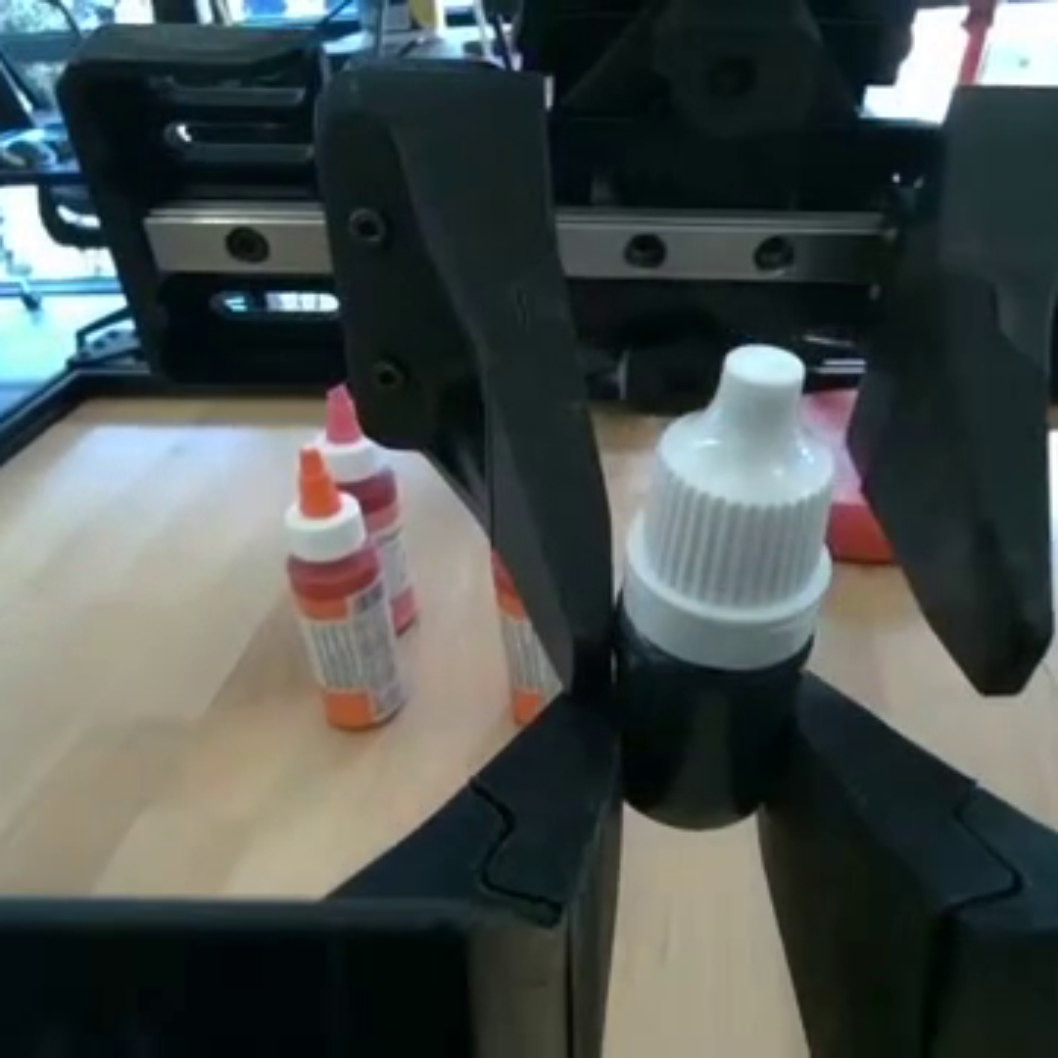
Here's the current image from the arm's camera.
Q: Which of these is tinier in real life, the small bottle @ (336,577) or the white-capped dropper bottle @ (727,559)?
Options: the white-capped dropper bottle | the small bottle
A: the white-capped dropper bottle
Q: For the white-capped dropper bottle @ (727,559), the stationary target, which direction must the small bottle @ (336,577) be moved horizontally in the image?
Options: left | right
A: right
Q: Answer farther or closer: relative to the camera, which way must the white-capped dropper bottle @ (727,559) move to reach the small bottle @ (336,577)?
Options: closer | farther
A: farther
